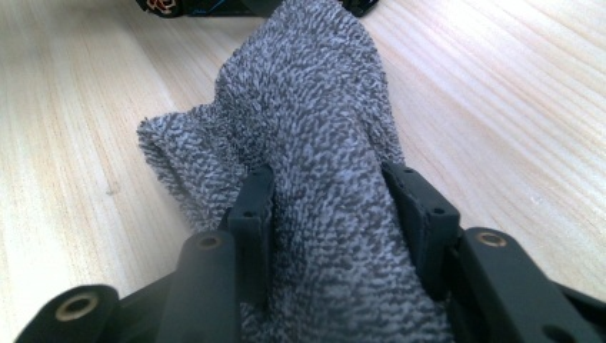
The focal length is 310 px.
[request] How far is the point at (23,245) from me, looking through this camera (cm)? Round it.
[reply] 12 cm
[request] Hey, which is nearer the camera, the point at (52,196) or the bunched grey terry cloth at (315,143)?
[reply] the bunched grey terry cloth at (315,143)
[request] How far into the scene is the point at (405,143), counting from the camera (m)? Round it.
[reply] 0.13 m
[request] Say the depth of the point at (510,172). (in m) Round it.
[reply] 0.12 m
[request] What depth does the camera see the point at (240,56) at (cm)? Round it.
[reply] 12 cm
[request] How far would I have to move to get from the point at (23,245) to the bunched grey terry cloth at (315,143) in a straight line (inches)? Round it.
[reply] 5 in
